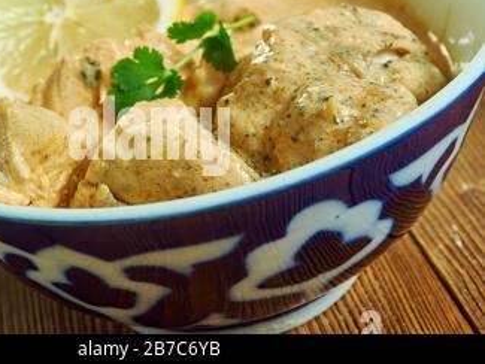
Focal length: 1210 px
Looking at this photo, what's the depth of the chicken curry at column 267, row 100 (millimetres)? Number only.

293

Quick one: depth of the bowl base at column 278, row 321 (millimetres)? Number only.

311

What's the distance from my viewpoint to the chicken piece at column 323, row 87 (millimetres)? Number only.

287

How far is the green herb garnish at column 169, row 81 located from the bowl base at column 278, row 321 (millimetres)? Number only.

68

